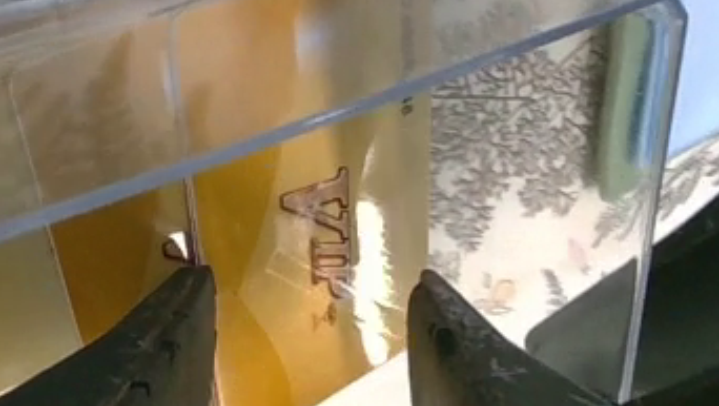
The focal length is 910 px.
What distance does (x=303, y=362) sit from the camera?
6.93 inches

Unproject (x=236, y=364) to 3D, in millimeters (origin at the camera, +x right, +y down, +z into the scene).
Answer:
(-23, 29, 166)

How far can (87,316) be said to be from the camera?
0.141 meters

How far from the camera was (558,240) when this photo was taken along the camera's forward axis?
0.244 m

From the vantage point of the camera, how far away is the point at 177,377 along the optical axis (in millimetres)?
107

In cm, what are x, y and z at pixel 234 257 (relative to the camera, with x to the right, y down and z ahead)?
(-2.2, 0.9, 15.8)

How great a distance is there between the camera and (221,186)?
151 mm

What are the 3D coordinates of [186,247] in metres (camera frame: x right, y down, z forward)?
(-0.029, 0.007, 0.151)

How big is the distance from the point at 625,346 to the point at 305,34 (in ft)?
0.260

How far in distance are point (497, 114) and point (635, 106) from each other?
5.0cm

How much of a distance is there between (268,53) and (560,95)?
0.097 m

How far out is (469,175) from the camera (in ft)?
0.693

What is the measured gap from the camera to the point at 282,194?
0.159 metres

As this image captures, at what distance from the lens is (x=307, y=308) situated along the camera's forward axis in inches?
6.77

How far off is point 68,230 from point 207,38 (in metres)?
0.037

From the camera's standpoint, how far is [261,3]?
0.152 metres
